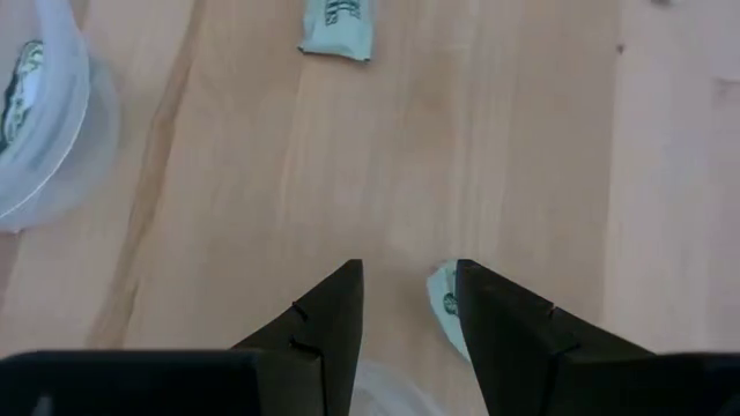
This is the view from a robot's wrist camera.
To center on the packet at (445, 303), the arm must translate right.
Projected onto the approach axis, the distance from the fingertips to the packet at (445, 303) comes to 1.2 in.
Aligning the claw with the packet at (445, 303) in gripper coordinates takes 0.7 in right and 1.3 in down.
